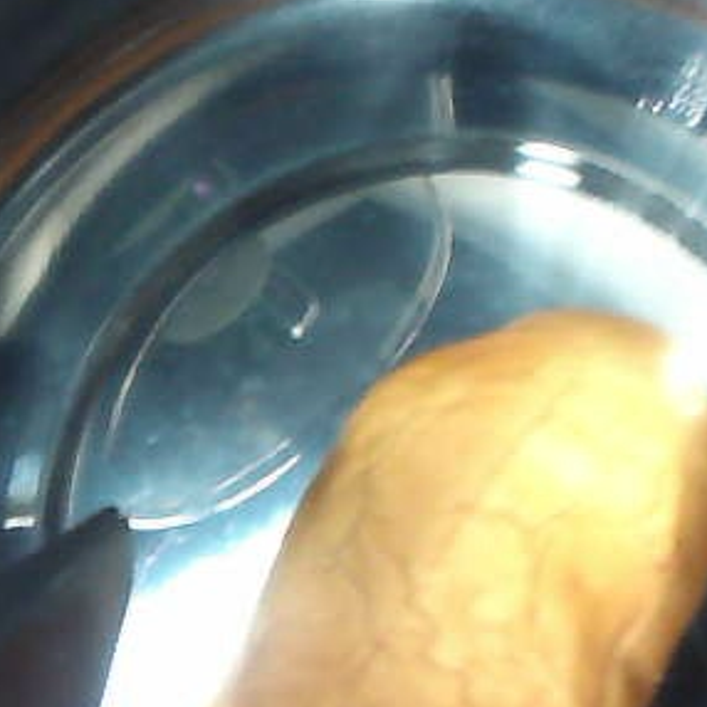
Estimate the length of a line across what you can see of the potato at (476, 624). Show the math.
True size ≈ 4.3 cm
Opposite edges: (286, 538), (649, 703)
Apparent size = √((649 - 286)² + (703 - 538)²) = 399 px
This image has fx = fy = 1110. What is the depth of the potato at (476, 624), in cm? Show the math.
Distance = focal length × true size / apparent size = 1110 × 4.3 / 399 = 12.0 cm
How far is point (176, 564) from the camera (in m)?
0.191
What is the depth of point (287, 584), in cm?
12.2
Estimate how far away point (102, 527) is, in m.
0.118
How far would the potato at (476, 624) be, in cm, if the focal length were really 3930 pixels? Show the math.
Distance = focal length × true size / apparent size = 3930 × 4.3 / 399 = 42.4 cm
